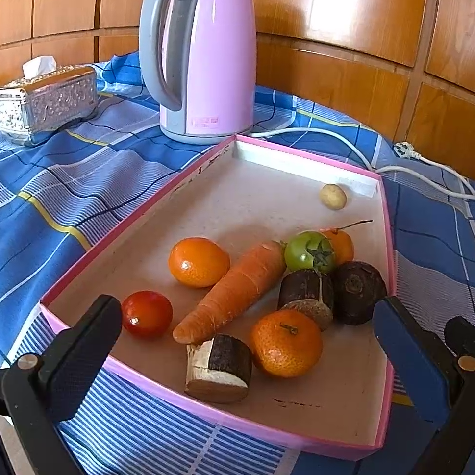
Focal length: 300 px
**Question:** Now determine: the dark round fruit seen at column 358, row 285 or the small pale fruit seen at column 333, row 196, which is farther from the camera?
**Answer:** The small pale fruit.

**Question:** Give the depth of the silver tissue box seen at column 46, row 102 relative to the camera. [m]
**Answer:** 0.373 metres.

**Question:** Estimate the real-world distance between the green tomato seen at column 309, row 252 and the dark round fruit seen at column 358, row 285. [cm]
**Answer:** 4.1 centimetres.

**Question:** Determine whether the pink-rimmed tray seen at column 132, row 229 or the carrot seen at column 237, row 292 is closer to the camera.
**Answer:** The carrot.

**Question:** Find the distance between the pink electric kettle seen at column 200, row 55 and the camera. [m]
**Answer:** 0.340 metres.

